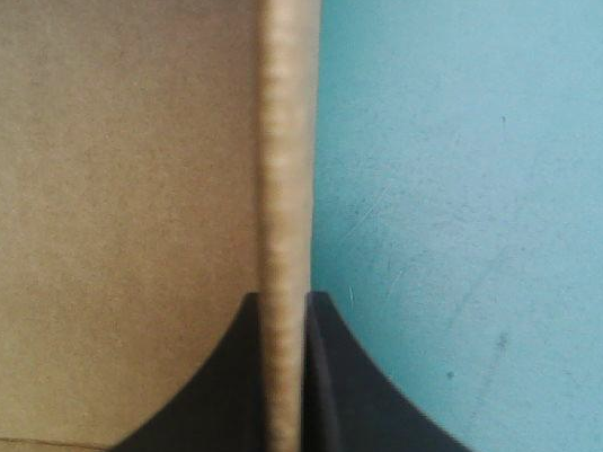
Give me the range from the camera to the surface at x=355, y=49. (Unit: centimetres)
approximately 40.7cm

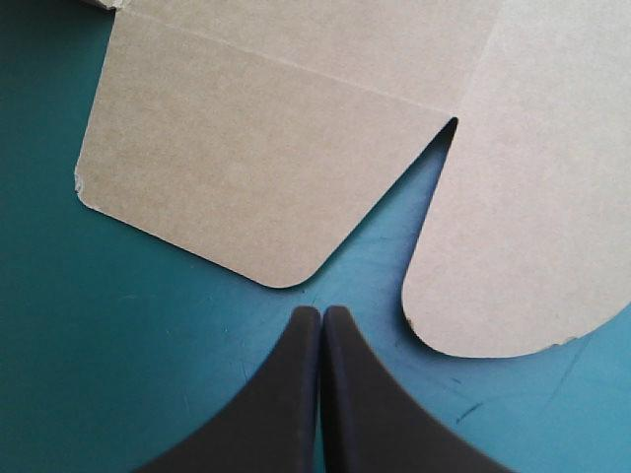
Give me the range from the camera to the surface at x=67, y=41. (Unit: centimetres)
approximately 23.7cm

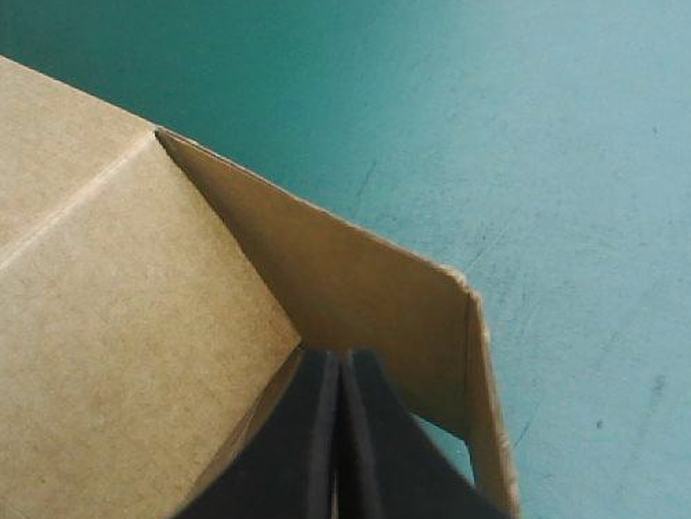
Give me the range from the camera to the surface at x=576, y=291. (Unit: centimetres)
approximately 38.7cm

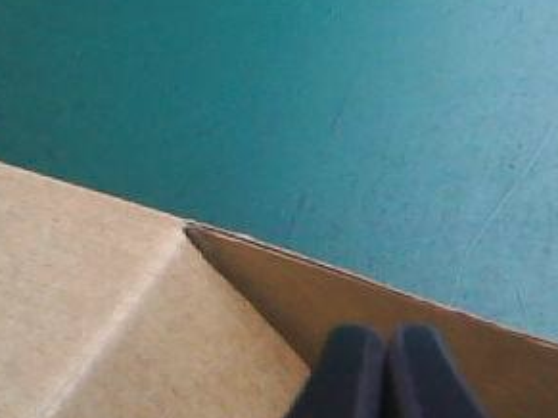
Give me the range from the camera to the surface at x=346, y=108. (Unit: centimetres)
approximately 41.5cm

